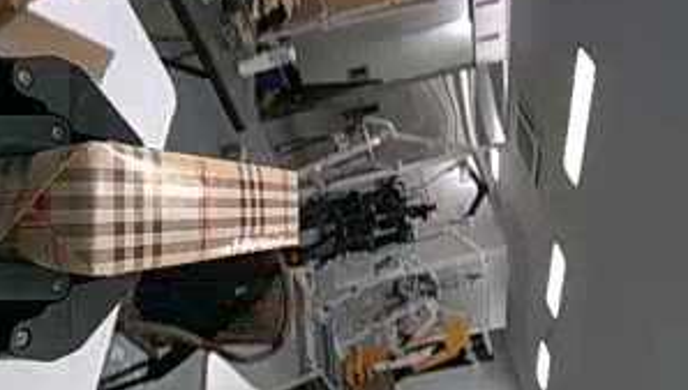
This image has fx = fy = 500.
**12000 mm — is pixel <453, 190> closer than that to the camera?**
Yes

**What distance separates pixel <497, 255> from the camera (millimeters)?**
7343 mm

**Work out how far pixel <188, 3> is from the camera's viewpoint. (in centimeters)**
132.8 cm

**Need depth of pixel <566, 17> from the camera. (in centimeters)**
390.8 cm

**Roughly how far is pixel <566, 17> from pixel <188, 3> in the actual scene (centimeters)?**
346.8 cm

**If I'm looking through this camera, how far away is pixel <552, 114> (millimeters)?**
4644 mm

